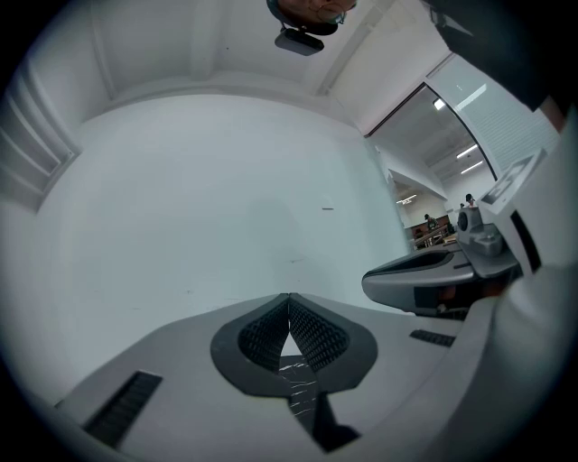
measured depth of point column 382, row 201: 110 cm.
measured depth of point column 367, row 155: 124 cm.
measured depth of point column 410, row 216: 497 cm.
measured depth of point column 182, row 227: 51 cm.
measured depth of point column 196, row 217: 54 cm.
